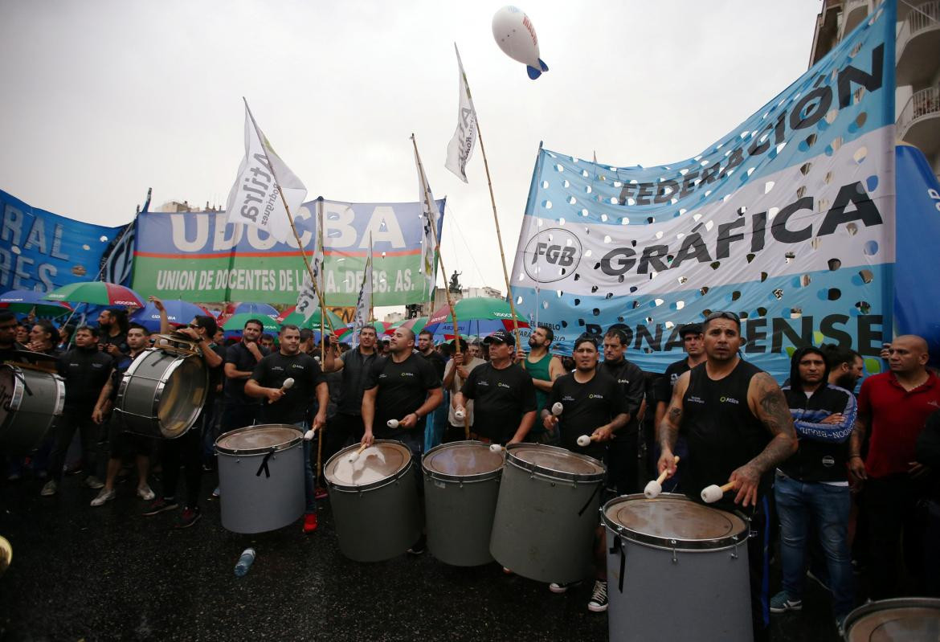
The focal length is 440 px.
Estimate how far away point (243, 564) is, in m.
3.73
